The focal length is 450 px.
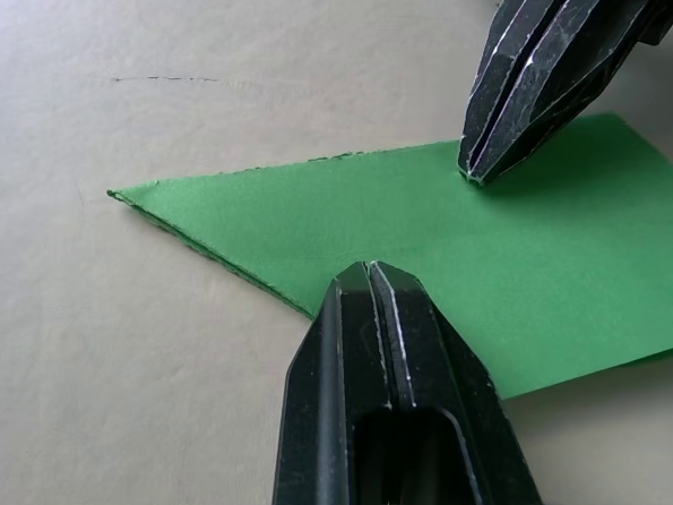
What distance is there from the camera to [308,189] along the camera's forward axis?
0.11 meters

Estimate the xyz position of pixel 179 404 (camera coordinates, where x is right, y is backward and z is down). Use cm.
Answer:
(-3.1, -8.9, 3.0)

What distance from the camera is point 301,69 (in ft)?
0.46

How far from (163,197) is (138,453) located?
5.8 cm

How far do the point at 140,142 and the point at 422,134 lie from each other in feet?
0.26

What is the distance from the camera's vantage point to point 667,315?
0.340 feet

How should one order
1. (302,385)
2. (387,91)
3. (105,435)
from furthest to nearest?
(387,91) > (105,435) > (302,385)

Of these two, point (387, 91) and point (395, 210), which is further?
point (387, 91)

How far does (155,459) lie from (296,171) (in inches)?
2.87

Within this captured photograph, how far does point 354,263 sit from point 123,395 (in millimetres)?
55

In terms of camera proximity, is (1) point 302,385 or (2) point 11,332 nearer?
(1) point 302,385

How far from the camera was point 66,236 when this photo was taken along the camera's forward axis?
0.10 m

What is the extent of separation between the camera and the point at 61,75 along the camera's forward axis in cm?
13.2

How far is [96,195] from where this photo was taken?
111 mm

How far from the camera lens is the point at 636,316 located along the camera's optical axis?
102 mm

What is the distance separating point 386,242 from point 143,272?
0.06 meters

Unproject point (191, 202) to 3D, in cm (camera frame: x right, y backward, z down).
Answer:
(-3.6, -11.0, -1.2)

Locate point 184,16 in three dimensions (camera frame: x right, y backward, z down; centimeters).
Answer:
(-5.1, -14.9, -8.0)

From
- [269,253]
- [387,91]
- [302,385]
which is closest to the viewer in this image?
[302,385]

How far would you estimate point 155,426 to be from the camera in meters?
0.09

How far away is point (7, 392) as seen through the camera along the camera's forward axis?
3.44 inches

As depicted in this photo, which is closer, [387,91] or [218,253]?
[218,253]

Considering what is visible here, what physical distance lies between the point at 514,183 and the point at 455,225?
22mm
